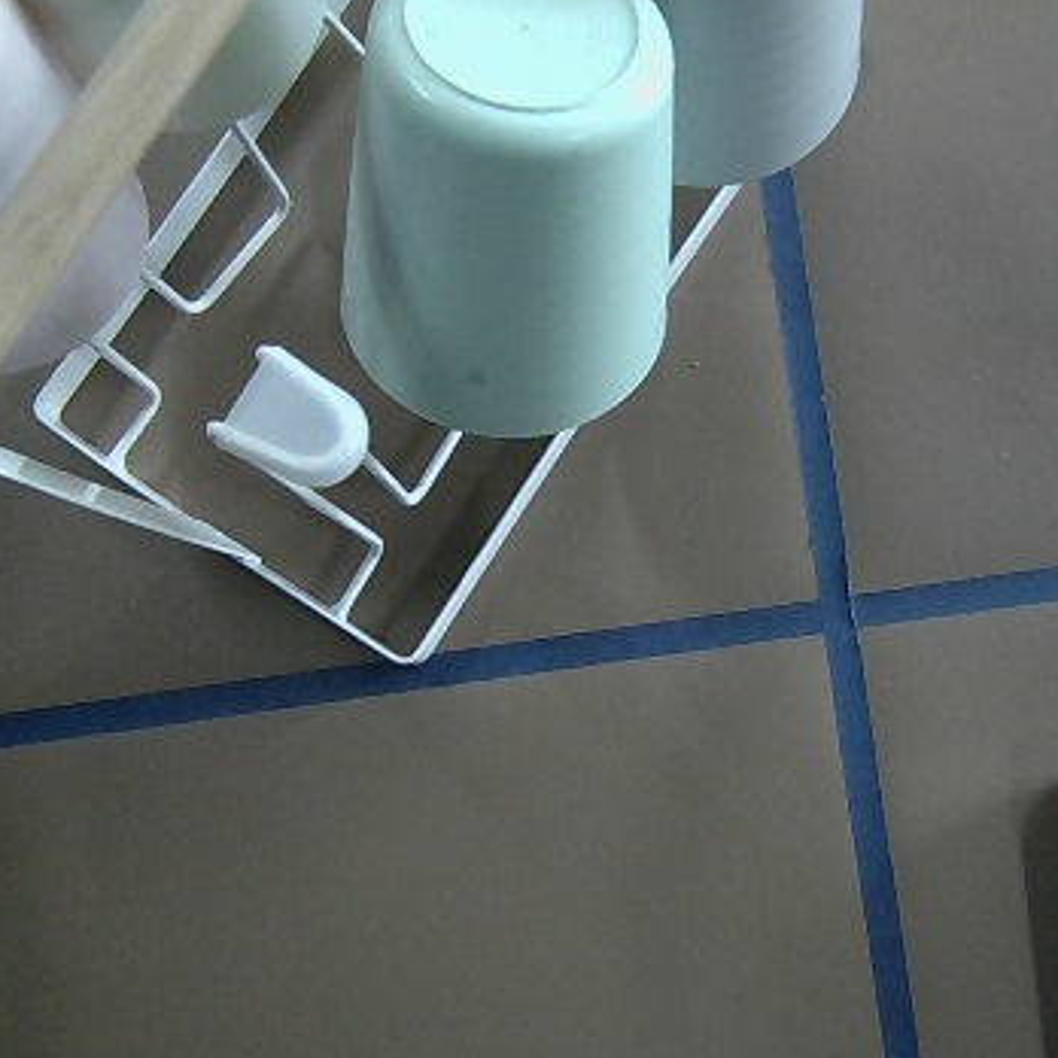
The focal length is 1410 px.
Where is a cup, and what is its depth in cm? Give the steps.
Pixel: (506, 256)
Opposite edges: (355, 175), (670, 191)
Apparent span = √((670 − 355)² + (191 − 175)²) = 315 px
True span ≈ 6.2 cm
Depth = focal length × true span / apparent span = 1410 × 6.2 / 315 = 27.8 cm
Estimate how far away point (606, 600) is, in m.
0.407
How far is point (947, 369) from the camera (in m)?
0.411
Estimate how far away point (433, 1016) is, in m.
0.400
